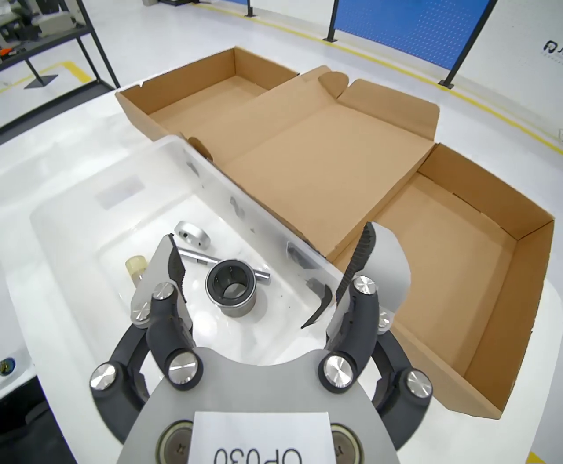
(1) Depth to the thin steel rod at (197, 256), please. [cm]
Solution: 29 centimetres.
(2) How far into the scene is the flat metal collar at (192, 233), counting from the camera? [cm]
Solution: 28 centimetres.
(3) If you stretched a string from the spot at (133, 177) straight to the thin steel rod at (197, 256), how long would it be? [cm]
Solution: 14 centimetres.
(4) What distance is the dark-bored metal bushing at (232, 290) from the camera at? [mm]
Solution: 263 millimetres.
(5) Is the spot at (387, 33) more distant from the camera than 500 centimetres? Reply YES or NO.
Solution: NO.
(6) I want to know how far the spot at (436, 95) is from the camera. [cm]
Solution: 187 centimetres.
